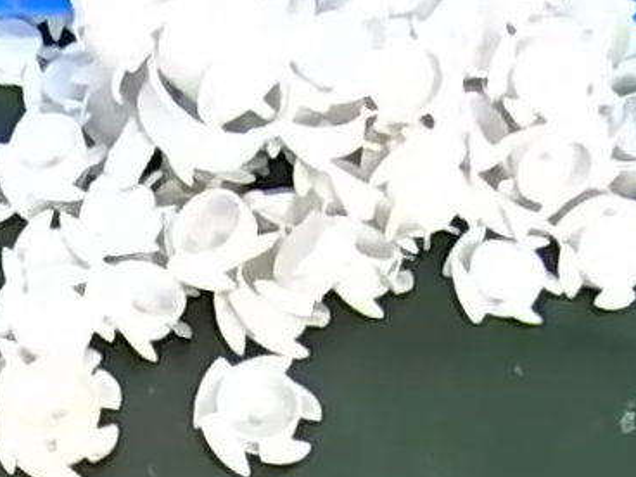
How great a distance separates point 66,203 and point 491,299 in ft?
0.53

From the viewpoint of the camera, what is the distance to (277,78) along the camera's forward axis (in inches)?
16.08

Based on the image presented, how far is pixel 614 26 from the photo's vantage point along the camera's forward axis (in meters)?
0.51

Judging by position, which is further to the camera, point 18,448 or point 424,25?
point 424,25

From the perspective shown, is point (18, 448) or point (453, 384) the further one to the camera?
point (453, 384)

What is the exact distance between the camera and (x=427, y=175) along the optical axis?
41.6cm

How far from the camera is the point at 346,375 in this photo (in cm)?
40.9

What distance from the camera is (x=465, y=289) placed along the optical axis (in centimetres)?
43.0

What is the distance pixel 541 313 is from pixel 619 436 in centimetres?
5.2

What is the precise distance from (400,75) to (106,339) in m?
0.14

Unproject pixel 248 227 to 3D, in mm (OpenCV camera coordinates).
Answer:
(-25, -4, 398)

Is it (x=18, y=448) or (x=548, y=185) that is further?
(x=548, y=185)

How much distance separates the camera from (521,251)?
0.44m

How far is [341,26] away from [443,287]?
0.339 feet

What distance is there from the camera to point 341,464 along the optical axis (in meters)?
0.39

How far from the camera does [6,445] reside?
36.4 centimetres

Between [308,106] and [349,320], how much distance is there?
7.9cm

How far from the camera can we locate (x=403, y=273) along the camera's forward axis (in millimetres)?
429

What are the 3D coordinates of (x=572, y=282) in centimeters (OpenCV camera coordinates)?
(9.3, 1.7, 43.8)

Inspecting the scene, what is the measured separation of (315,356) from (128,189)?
3.56 inches

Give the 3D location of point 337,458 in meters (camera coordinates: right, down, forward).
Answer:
(0.006, 0.075, 0.390)
